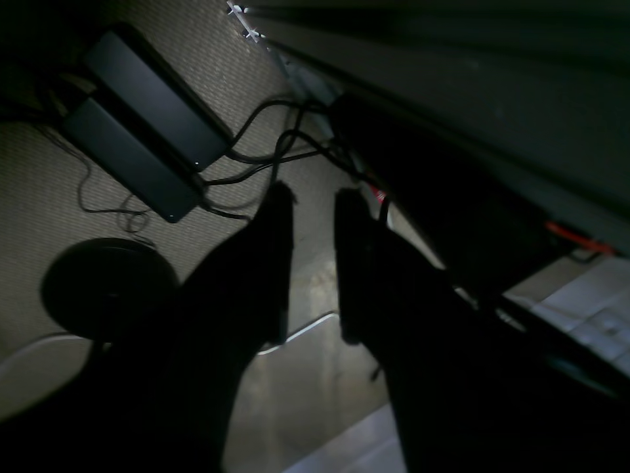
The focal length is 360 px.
What's the distance between the surface at 86,182 and the surface at 166,144 in centimetres? Round it.
13 centimetres
How far is the surface at 177,101 away from the surface at 136,62 in centimetres? Round it.
6 centimetres
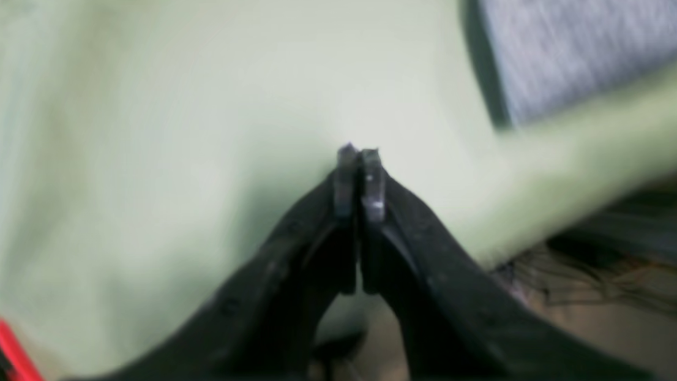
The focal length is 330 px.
What's the distance between the olive-green table cloth at 177,125 and the heather-grey T-shirt at 589,40 in centimetres? Round it.
22 centimetres
How far is the surface at 252,70 away from the red-and-black clamp at 0,359 in centimetres? Round it.
21 centimetres
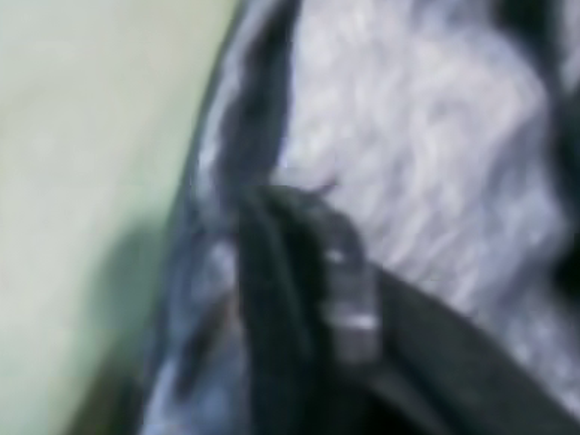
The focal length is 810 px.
What's the distance between the surface at 135,311 and the surface at 221,178 in centimetres? Round it.
3 centimetres
How far is the surface at 239,18 away from the surface at 389,96 in centimetres? Round it.
3 centimetres
